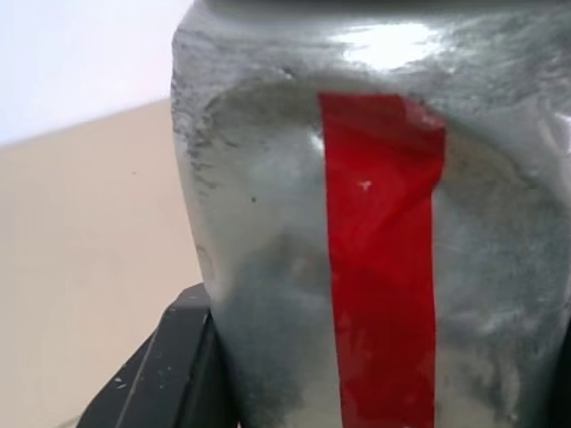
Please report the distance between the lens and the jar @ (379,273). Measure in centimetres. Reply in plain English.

The camera is separated from the jar @ (379,273) by 6.0 cm.

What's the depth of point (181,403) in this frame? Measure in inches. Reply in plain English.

From where the picture was taken, point (181,403) is about 2.5 in away.

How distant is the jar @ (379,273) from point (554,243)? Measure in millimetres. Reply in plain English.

A string stretched from point (554,243) to the jar @ (379,273) would measure 20 mm.

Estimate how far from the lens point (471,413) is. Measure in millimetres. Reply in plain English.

Point (471,413) has a depth from the camera of 67 mm.

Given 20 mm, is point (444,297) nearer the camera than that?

Nope.

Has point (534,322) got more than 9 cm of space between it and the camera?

Nope.

